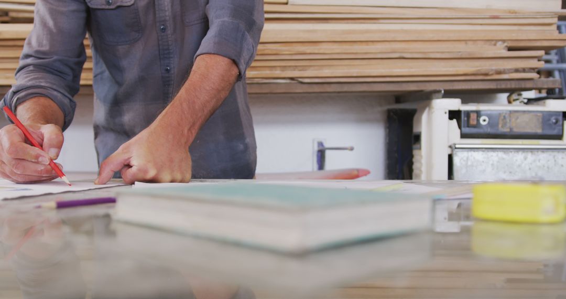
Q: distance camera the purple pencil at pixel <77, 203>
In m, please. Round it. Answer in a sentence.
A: The purple pencil at pixel <77, 203> is at a depth of 1.1 m.
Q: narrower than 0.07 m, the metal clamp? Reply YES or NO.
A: NO
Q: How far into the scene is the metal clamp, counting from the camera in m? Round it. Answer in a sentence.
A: Measured from the camera, the metal clamp is 2.4 m away.
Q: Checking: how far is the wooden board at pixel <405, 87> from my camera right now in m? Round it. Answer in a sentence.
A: The z-distance from the camera to the wooden board at pixel <405, 87> is 2.1 m.
